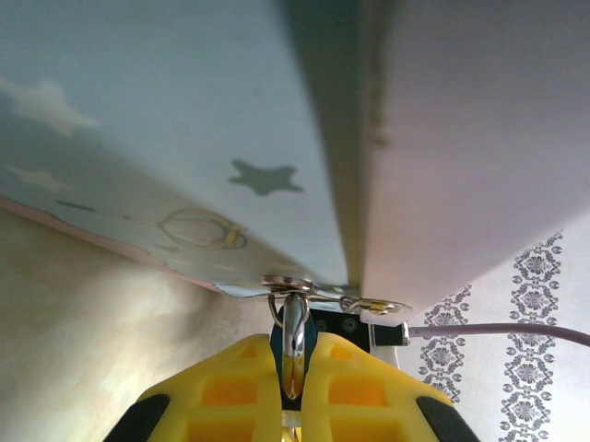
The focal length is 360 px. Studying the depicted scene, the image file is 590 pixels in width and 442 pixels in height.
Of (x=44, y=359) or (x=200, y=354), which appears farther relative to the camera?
(x=200, y=354)

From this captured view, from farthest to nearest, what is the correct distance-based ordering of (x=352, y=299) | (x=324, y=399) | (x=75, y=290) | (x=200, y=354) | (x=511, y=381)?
(x=511, y=381) → (x=200, y=354) → (x=352, y=299) → (x=75, y=290) → (x=324, y=399)

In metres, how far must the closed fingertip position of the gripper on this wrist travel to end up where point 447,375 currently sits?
0.627

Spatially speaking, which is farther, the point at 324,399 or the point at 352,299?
the point at 352,299

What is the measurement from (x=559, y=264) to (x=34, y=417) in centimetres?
73.2

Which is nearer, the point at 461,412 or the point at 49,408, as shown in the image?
the point at 49,408

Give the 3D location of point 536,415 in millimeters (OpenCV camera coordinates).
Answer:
(399, 309, 578)

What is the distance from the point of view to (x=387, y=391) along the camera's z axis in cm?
6.6

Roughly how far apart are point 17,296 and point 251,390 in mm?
51

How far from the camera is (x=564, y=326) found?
588 millimetres

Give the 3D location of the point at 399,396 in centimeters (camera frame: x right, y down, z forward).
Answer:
(2.0, 3.1, 6.4)

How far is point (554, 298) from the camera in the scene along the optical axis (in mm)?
597

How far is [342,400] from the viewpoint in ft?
0.239

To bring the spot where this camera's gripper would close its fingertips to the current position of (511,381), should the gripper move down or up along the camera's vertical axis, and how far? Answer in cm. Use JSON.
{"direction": "down", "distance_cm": 22.6}

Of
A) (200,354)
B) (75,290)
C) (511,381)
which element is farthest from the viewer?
(511,381)

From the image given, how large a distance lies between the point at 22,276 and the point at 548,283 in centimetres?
72.7

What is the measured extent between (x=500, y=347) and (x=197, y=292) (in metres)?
0.627

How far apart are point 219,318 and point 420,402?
0.127 metres

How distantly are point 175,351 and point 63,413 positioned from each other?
5.1 cm

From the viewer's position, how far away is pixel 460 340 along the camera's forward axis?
61.8 cm

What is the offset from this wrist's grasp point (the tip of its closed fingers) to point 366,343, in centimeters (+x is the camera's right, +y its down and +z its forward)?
(4.5, 3.6, 12.1)

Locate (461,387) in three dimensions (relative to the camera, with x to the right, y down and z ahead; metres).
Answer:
(0.291, 0.276, 0.606)

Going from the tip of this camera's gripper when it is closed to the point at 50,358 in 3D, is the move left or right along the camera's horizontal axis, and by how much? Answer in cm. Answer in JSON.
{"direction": "left", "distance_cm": 5.5}

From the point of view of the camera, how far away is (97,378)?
0.319 ft

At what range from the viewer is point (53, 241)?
0.258ft

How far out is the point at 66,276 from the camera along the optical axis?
8.3 cm

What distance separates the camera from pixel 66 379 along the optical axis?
8.7 centimetres
